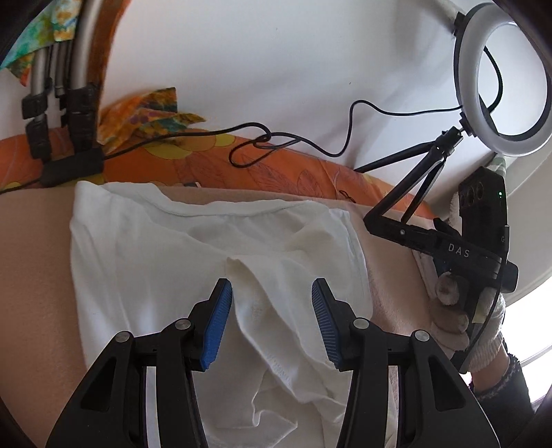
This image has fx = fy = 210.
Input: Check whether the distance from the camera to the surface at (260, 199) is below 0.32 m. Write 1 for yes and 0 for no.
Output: 1
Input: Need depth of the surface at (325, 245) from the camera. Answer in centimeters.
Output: 16.4 cm
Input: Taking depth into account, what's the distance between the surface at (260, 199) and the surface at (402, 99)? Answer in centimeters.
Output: 24.8 cm
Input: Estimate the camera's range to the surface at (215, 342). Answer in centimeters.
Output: 8.0 cm
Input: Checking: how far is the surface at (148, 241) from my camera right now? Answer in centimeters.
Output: 11.2 cm
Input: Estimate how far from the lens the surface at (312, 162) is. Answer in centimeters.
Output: 27.8 cm
